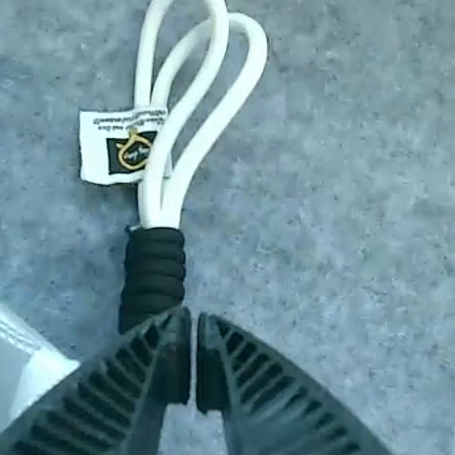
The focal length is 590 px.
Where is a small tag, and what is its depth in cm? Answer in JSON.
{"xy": [117, 140], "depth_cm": 18.6}
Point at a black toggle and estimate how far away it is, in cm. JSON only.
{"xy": [155, 257], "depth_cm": 15.9}
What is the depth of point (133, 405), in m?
0.096
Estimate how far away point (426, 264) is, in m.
0.190
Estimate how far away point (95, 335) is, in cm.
16.2
